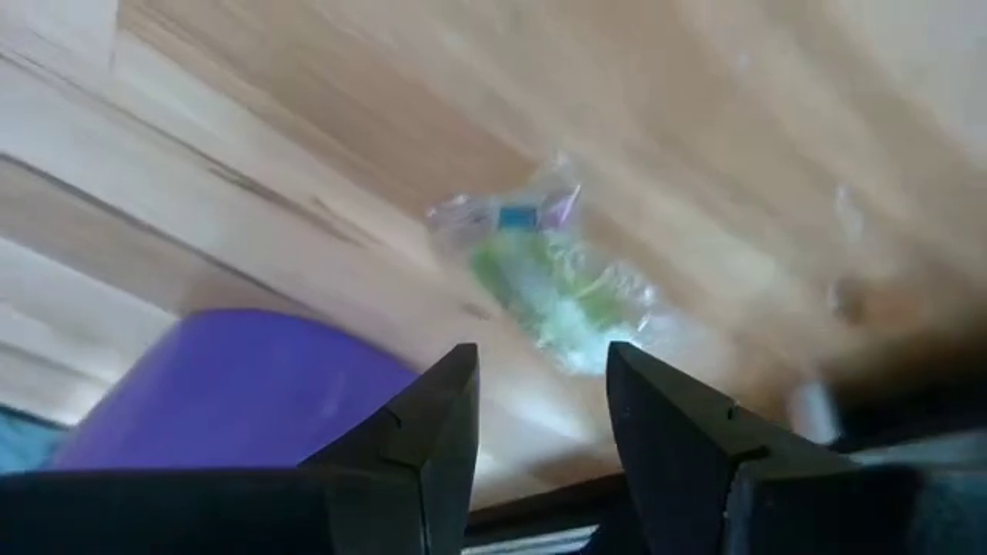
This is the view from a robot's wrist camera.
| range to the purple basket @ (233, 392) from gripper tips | 9.2 cm |
